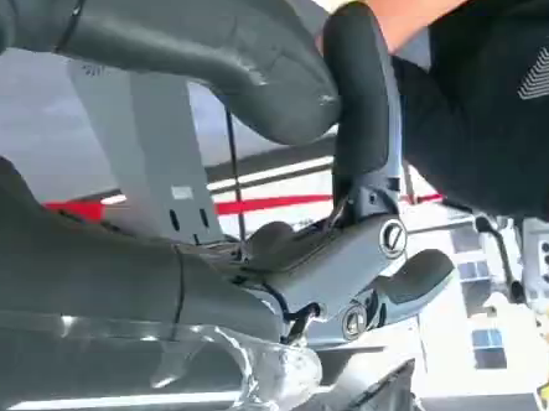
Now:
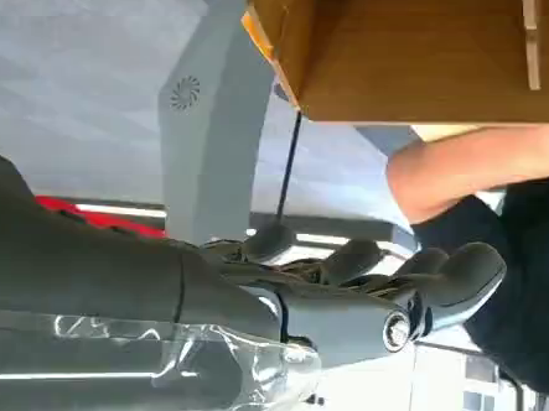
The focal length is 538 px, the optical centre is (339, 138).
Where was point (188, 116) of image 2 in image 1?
[106, 81]
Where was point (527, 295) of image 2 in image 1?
[471, 132]
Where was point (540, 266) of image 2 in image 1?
[476, 103]
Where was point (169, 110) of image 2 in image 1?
[84, 79]
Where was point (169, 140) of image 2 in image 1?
[95, 113]
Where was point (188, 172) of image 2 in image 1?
[126, 137]
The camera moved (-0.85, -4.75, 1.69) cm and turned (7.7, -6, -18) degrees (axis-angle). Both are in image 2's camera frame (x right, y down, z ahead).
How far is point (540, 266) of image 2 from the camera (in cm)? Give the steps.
Same point in image 1: (476, 103)
Lens distortion: small
With the camera's turn undone = (476, 103) rotated by (-7.7, 6, 18) degrees = (531, 229)
Shift in y = 229 - 266 = -37 px
Pixels from centre = 229 - 138 = 91 px
Depth = (focal length * move down - pixels from centre * move ahead) / shift = (538 * (-4.75) - 91 * 1.69) / (-37) = (-2555.5 - 153.79) / (-37) = -2709.29 / (-37) = 73.2 cm
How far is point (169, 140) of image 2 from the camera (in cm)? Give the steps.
Same point in image 1: (95, 113)
Lens distortion: small
With the camera's turn undone = (95, 113) rotated by (-7.7, 6, 18) degrees = (168, 121)
Shift in y = 121 - 140 = -19 px
Pixels from centre = 121 - 138 = -17 px
Depth = (focal length * move down - pixels from centre * move ahead) / shift = (538 * (-4.75) - (-17) * 1.69) / (-19) = (-2555.5 - (-28.73)) / (-19) = -2526.77 / (-19) = 133.0 cm
